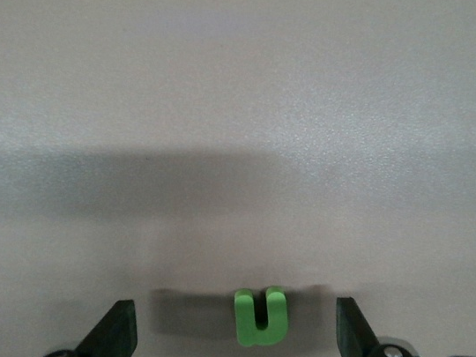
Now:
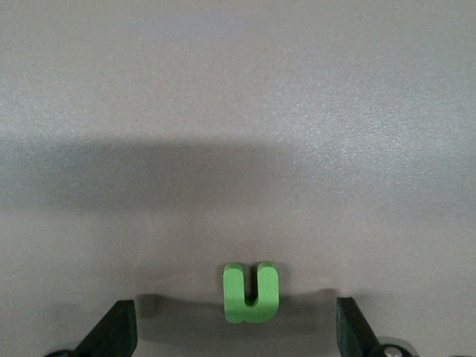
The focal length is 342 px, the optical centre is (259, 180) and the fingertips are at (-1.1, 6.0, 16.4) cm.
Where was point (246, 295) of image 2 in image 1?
[256, 318]
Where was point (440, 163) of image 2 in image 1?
[435, 159]
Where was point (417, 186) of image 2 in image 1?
[412, 182]
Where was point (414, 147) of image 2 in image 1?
[409, 145]
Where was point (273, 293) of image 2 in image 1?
[282, 315]
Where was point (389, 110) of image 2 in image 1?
[383, 111]
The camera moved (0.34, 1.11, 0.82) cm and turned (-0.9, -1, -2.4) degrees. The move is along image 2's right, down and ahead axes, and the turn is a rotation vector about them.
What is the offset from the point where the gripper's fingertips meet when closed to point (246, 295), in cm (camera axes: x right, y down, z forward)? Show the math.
Same point in image 1: (256, 318)
Lens distortion: small
With the camera's turn undone = (256, 318) rotated by (0.9, 1, 2.4) degrees = (256, 312)
Parallax in y = 312 - 295 = 17 px
Pixels from centre = 312 - 180 = 132 px
Depth = (focal length × move down - pixels from centre × move ahead) / parallax = (342 × 1.11 - 132 × 0.82) / 17 = (379.62 - 108.24) / 17 = 271.38 / 17 = 16.0 cm
Right of the camera = (x - centre x) × depth / focal length = (246 - 259) × 16.0 / 342 = -0.6 cm
Down from the camera = (y - centre y) × depth / focal length = (295 - 180) × 16.0 / 342 = 5.4 cm
From the fingertips = (right, down, depth) - fingertips = (-0.6, 5.4, 16.0) - (-1.1, 6.0, 16.4) = (0.5, -0.6, -0.4) cm
Between the fingers? yes
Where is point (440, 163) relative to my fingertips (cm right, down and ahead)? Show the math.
Same point in image 1: (435, 159)
Lens distortion: small
With the camera's turn undone = (435, 159) rotated by (0.9, 1, 2.4) degrees = (444, 161)
Parallax in x = 444 - 440 = 4 px, too small to triangulate
Depth by eye ≈ 15.0 cm
Right of the camera = (x - centre x) × depth / focal length = (440 - 259) × 15.0 / 342 = 7.9 cm
Down from the camera = (y - centre y) × depth / focal length = (163 - 180) × 15.0 / 342 = -0.7 cm
From the fingertips = (right, down, depth) - fingertips = (7.9, -0.7, 15.0) - (-1.1, 6.0, 16.4) = (9.0, -6.7, -1.4) cm
Between the fingers? no
